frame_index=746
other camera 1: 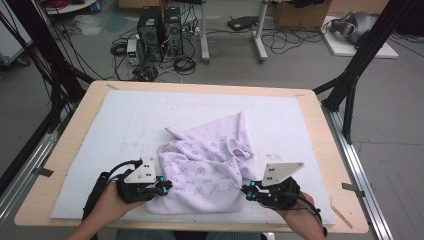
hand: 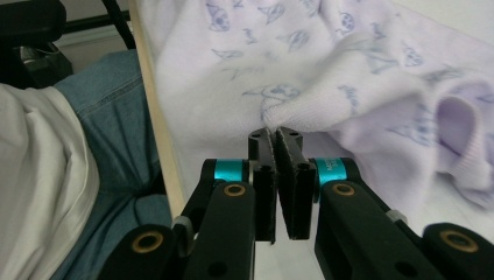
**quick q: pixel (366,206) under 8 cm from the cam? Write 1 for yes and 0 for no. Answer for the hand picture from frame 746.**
1

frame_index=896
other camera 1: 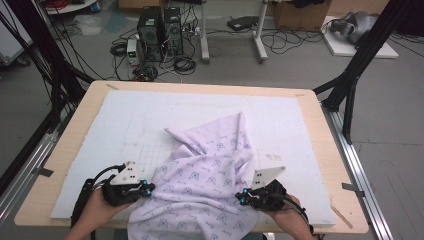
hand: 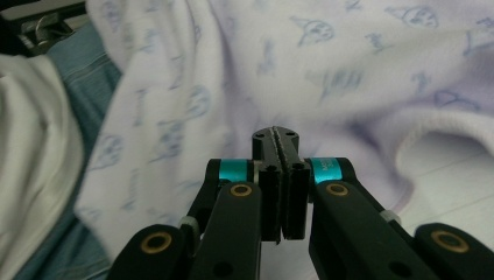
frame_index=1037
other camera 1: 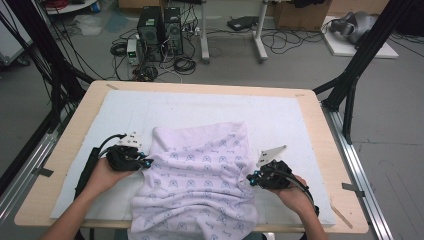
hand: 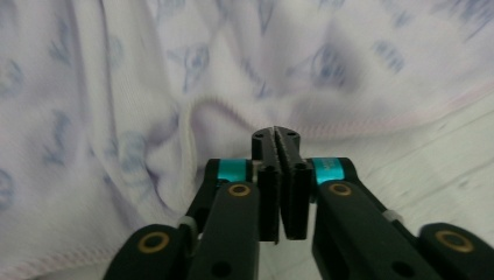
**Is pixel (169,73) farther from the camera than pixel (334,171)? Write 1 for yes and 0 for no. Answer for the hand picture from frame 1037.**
1

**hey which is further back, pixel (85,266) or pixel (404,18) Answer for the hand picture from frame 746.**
pixel (404,18)

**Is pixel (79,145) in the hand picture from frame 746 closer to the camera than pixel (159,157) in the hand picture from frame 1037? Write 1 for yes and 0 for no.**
0

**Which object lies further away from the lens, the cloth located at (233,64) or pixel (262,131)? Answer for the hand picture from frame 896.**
the cloth located at (233,64)

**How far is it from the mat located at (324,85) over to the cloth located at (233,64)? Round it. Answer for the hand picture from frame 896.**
6 cm

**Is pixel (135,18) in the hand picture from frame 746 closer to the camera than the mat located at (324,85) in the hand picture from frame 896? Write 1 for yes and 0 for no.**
0

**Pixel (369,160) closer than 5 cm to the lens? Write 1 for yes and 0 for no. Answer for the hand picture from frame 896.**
0

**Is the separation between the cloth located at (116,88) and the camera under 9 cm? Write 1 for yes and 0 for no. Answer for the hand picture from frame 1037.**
0

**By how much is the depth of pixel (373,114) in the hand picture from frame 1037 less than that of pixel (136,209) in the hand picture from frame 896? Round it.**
3 cm

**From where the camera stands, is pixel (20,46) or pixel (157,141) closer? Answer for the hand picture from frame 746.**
pixel (157,141)

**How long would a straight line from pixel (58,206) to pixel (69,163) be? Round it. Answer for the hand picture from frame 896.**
4 cm

